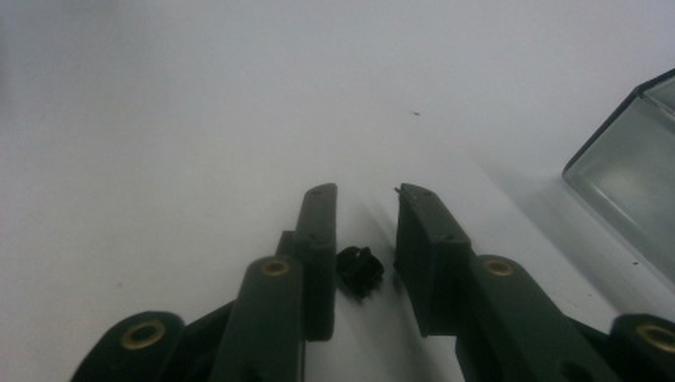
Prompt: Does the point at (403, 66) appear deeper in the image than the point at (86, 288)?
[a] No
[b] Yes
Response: b

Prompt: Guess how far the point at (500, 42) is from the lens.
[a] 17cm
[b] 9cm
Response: a

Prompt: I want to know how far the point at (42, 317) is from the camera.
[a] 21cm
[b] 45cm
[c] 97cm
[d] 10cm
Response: d

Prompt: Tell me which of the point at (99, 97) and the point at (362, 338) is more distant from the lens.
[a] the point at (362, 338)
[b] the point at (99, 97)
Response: b

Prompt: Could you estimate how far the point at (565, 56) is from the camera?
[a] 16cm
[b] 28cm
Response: a

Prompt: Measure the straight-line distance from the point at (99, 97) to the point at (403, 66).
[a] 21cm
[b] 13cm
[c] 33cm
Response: b

